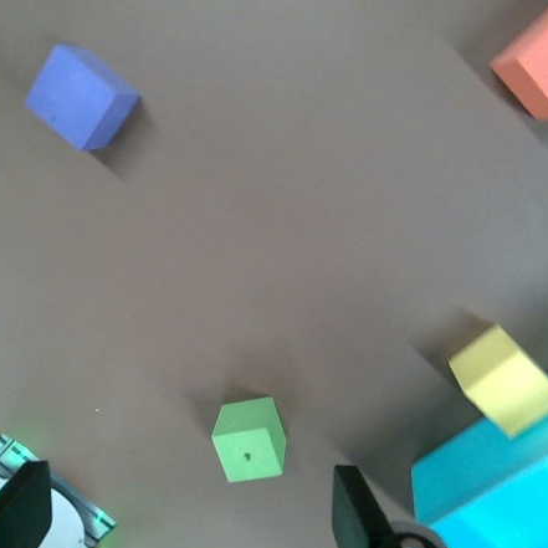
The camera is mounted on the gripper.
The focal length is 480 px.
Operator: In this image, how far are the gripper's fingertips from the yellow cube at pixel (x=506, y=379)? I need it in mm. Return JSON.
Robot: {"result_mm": 363}
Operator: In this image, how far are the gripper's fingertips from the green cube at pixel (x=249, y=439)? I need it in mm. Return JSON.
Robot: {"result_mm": 338}
